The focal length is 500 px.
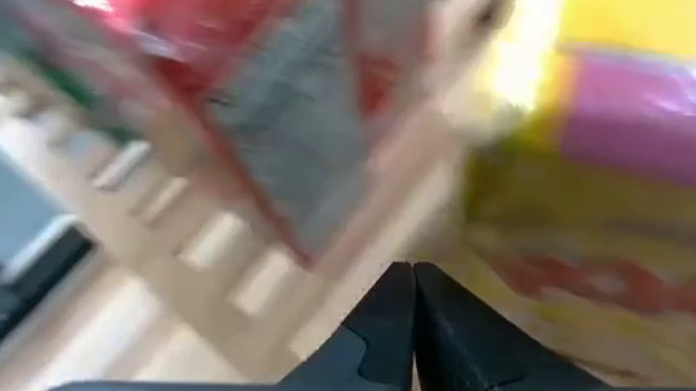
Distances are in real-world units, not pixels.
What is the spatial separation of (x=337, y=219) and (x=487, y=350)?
0.113m

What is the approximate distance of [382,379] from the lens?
5.8 cm

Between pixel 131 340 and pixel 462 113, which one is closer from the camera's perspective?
pixel 462 113

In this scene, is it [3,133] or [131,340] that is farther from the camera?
[131,340]

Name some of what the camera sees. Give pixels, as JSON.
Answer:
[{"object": "yellow box", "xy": [599, 273]}]

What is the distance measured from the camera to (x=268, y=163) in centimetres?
11.4

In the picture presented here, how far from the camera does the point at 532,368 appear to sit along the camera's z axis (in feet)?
0.199

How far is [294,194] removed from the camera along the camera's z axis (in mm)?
135

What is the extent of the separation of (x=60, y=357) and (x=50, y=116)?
0.204 meters

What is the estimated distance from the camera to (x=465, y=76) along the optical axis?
0.206 m

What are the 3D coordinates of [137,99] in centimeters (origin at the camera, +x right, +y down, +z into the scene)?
(-4.6, -2.1, 11.3)

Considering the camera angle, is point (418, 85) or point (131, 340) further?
point (131, 340)

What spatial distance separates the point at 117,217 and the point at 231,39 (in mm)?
139

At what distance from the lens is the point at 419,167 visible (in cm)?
19.1

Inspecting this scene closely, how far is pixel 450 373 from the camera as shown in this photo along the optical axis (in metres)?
0.073

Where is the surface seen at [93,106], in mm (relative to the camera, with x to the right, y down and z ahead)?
(-91, -32, 182)

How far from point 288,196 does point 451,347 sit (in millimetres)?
71

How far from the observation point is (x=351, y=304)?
6.82 inches
